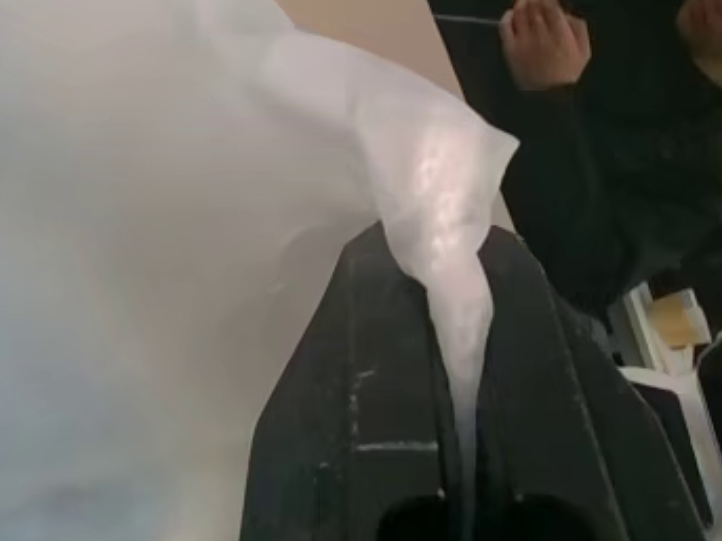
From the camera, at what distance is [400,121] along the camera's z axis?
82 millimetres

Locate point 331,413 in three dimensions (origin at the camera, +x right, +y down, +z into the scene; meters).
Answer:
(-0.002, 0.011, 0.064)

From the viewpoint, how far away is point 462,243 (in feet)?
0.25

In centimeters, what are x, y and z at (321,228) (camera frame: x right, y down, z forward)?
(-0.5, -0.5, 10.0)

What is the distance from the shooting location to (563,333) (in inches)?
2.76

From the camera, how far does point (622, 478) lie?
61 mm

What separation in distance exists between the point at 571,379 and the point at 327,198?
0.04 meters

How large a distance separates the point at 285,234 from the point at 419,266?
0.03m

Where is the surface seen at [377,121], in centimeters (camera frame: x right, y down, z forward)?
(0.2, -1.5, 8.3)

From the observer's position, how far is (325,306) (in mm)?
72

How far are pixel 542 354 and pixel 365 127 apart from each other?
0.03 metres

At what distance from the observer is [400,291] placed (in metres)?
0.07

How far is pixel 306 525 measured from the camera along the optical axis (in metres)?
0.06

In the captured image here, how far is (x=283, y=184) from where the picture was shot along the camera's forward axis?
0.10m

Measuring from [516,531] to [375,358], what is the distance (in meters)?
0.02

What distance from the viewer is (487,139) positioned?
0.08 meters
